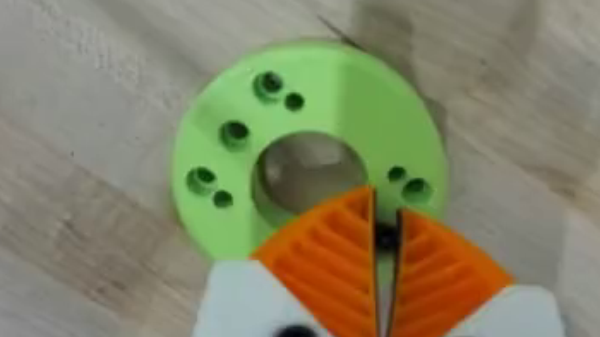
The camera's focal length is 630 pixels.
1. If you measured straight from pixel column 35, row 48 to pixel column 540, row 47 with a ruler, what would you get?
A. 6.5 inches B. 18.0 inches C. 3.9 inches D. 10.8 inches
A
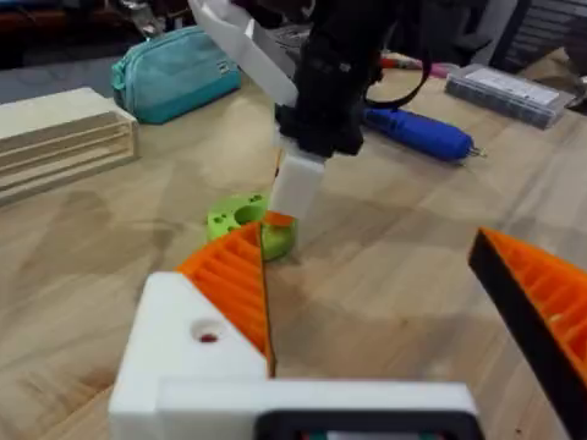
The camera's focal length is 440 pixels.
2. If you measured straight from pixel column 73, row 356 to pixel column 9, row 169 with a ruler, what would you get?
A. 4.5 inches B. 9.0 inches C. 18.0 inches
B
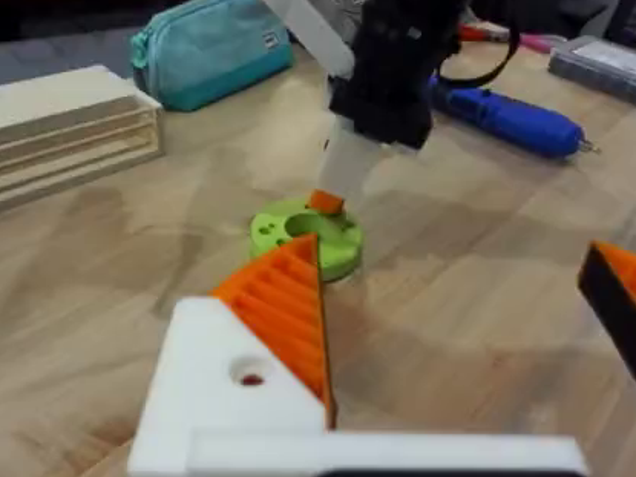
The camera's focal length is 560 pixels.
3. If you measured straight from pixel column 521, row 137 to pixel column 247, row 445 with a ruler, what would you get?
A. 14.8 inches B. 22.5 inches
B
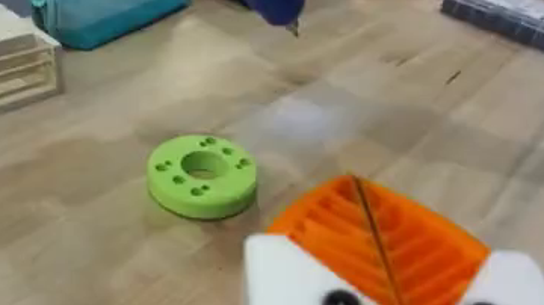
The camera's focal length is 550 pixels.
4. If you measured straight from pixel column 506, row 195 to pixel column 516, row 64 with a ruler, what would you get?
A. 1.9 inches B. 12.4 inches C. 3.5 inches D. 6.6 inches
B
